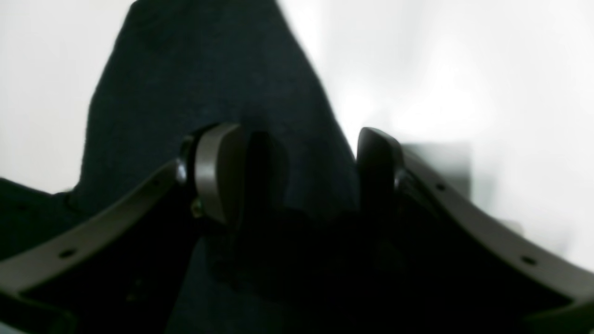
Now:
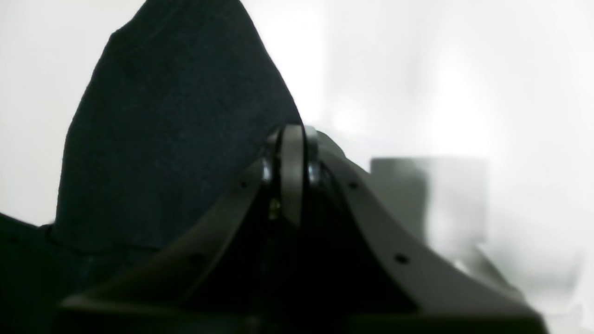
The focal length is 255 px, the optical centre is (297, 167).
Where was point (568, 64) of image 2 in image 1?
[588, 79]
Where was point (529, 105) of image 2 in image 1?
[548, 114]
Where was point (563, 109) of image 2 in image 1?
[578, 120]
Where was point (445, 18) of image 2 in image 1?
[479, 24]
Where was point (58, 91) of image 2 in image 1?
[82, 65]
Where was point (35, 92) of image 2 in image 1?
[57, 64]
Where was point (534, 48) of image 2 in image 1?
[560, 61]
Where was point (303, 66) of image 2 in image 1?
[335, 60]
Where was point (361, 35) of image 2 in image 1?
[395, 34]
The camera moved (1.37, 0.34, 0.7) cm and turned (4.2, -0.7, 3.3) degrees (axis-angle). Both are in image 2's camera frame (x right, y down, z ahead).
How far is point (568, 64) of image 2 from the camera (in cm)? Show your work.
Match in image 1: (588, 79)
Lens distortion: too large to triangulate
Estimated depth ≈ 8.4 cm
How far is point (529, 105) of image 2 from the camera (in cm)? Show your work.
Match in image 1: (548, 114)
Lens distortion: small
Without the rotation = (548, 114) rotated by (-4.2, 0.7, -3.3) degrees = (548, 118)
Disparity in x = 548 − 529 = 19 px
Pixels from centre = 548 − 297 = 251 px
Depth = (focal length × move right − pixels from centre × move ahead) ÷ disparity = (255 × 1.37 − 251 × 0.7) ÷ 19 = (349.35 − 175.7) ÷ 19 = 173.65 ÷ 19 = 9.1 cm
